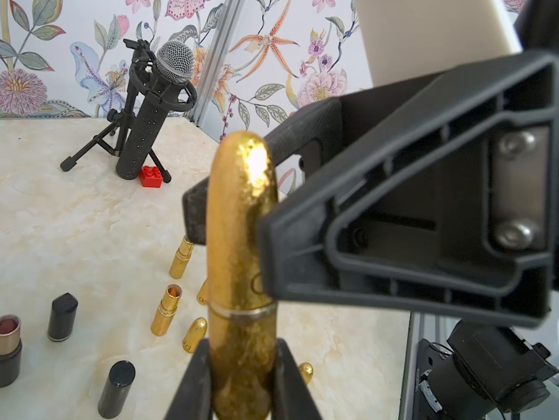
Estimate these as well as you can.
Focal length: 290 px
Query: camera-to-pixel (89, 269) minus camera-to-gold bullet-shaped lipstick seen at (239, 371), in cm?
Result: ~25 centimetres
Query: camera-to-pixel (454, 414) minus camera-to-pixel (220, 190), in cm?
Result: ~35 centimetres
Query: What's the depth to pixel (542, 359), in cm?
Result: ~37 centimetres
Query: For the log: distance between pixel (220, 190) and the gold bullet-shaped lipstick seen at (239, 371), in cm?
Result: ~5 centimetres
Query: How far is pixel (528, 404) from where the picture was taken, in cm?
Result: ~37 centimetres
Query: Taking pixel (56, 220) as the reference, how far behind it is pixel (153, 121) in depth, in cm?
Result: ~7 centimetres
